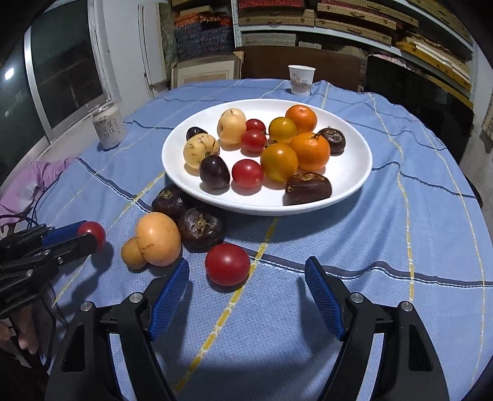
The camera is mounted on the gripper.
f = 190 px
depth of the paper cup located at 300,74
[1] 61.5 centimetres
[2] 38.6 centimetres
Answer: 2
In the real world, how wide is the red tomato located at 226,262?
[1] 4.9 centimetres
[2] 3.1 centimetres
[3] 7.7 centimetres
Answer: 2
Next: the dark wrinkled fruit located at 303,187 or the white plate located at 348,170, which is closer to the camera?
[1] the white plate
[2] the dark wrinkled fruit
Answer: 2
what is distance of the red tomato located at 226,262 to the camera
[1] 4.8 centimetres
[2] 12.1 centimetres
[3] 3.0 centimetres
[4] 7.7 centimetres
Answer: 2
